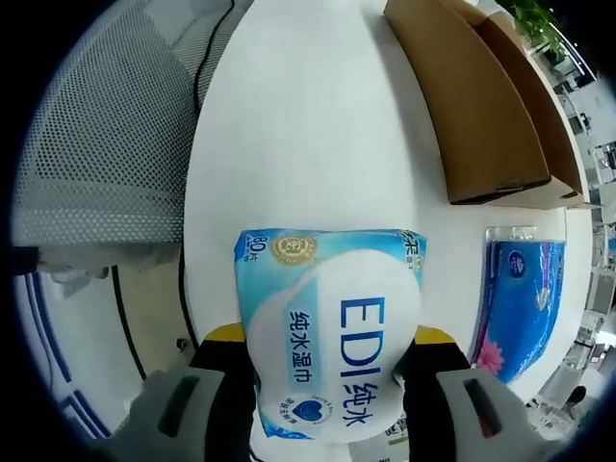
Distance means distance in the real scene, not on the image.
### How far does the spot at pixel (x=480, y=276) sit from the spot at pixel (x=210, y=207)? A rough figure will do. Reply in plain English.
Estimated: 23 cm.

### Checking: how far is the spot at pixel (x=480, y=276) from my camera right now? A rough figure will do. Reply in plain English.
Roughly 14 cm.

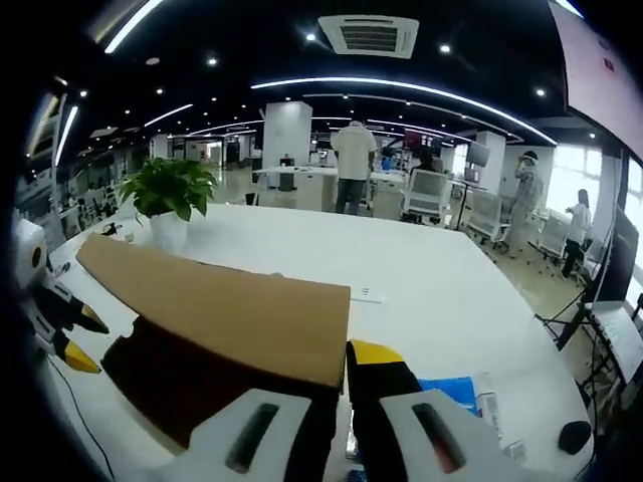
### How far does the spot at pixel (x=472, y=138) sit from the spot at pixel (x=376, y=223)? A rough figure will do. Reply in plain English.
Estimated: 675 cm.

### Checking: how far is the spot at pixel (x=376, y=223) from my camera right now? A rough figure will do. Reply in plain English.
Roughly 92 cm.

